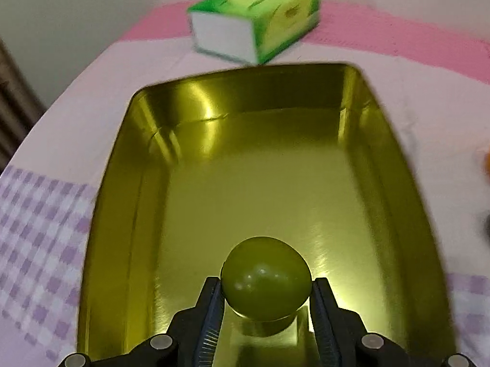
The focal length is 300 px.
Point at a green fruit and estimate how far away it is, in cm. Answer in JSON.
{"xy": [265, 277], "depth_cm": 10.6}
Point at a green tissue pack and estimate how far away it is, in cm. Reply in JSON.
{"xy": [246, 24], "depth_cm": 24.0}
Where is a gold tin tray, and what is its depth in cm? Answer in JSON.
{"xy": [289, 153], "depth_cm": 21.4}
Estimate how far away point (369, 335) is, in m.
0.08
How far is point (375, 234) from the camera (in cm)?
17.9
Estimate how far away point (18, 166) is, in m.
0.24
